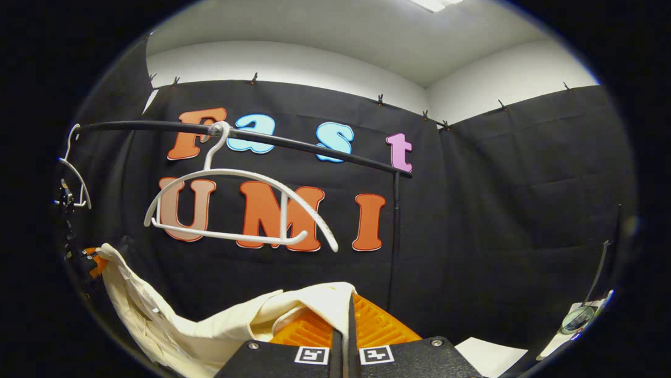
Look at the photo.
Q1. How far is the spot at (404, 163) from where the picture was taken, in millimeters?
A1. The camera is 1072 mm from the spot at (404, 163).

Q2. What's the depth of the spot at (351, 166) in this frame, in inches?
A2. It's roughly 37.9 in from the lens.

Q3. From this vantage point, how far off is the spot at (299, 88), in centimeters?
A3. Roughly 99.9 cm.

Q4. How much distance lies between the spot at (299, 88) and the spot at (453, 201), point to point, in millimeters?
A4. Roughly 1225 mm.

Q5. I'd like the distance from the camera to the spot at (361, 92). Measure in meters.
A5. The depth is 1.980 m.

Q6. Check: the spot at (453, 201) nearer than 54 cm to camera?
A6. No

